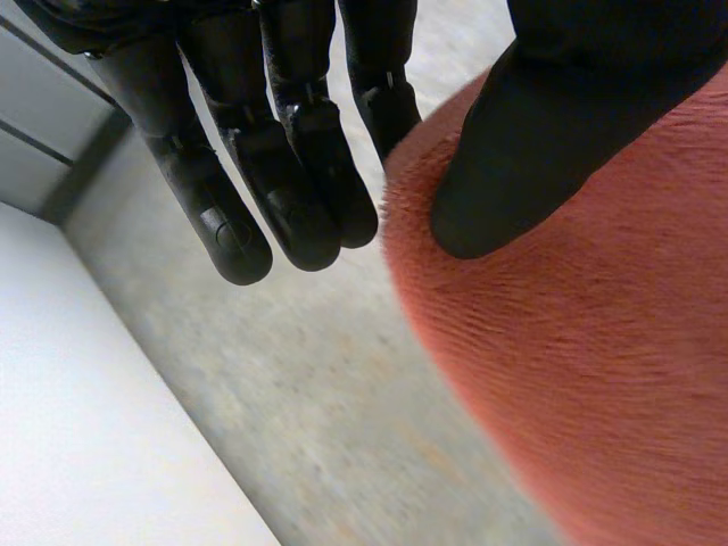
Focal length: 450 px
Prompt: Camera distance of the spot at pixel (229, 325), in inches?
Response: 30.8

Prompt: camera distance: the spot at pixel (466, 431) less than the spot at pixel (295, 427)? True or false?
Response: true

Prompt: Along the viewing direction, how far away is the spot at pixel (113, 482), in inches?
Response: 20.6

Prompt: Which lies at a shorter distance from the camera: the spot at pixel (311, 375) or the spot at pixel (380, 515)?
Response: spot at pixel (380, 515)

Prompt: Please report the distance between the lens and the spot at pixel (370, 451). Measure in inches.
Response: 22.8

Prompt: What's the straight distance from the spot at pixel (113, 482) over to the spot at pixel (380, 515), in inches?
Response: 12.6

